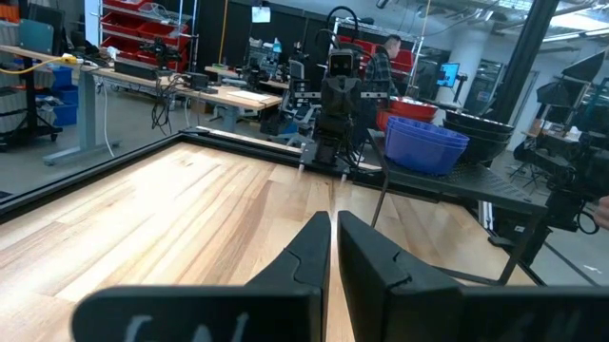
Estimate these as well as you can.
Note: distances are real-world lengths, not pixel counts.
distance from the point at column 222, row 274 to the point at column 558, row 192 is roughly 80 cm
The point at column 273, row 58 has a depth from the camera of 413 cm.
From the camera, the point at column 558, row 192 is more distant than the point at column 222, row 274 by 38 cm.
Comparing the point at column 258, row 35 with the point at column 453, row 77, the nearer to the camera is the point at column 453, row 77.
